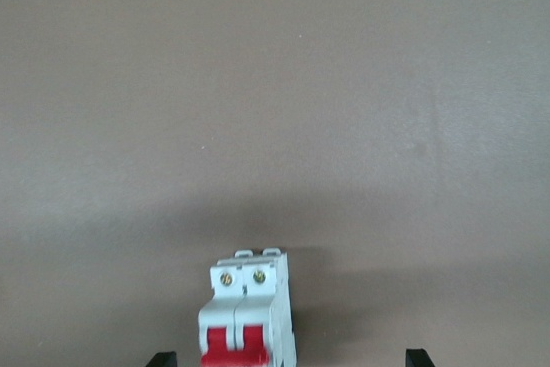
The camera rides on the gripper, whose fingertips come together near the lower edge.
right of the claw: the circuit breaker at (x=247, y=339)? nope
Does the TCP fall short of the circuit breaker at (x=247, y=339) after 0.04 m along its heading? nope
